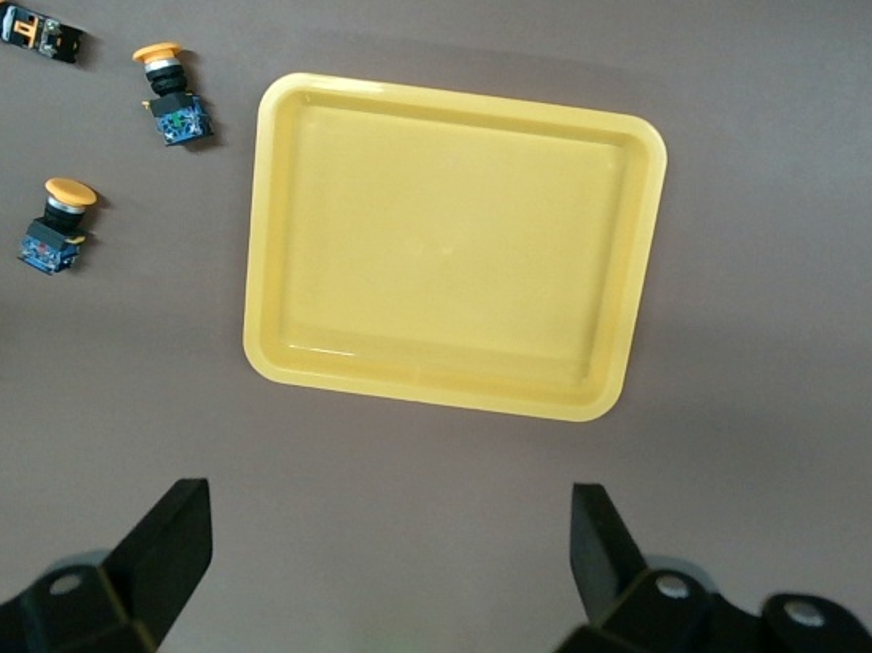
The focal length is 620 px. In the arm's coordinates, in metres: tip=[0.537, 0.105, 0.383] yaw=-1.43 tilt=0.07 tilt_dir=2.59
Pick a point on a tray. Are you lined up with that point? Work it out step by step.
Tray: at (451, 241)
Going straight down, the gripper lands at: (440, 268)
Error right in the image ~ 0.009 m
Error up in the image ~ 0.024 m
Image right, in the arm's axes = (cos(yaw), sin(yaw)) = (cos(-1.43), sin(-1.43)) = (0.140, -0.990)
Image up, in the arm's axes = (-sin(yaw), cos(yaw)) = (0.990, 0.140)
Move = error right * image right + error up * image up = 0.009 * (0.140, -0.990) + 0.024 * (0.990, 0.140) = (0.025, -0.006) m
Target = tip + move = (0.537, 0.105) + (0.025, -0.006) = (0.562, 0.099) m
Distance to move = sqrt(0.025**2 + (-0.006)**2) = 0.026 m
Lined up (within 0.02 m)? 0.026 >= 0.02, so no
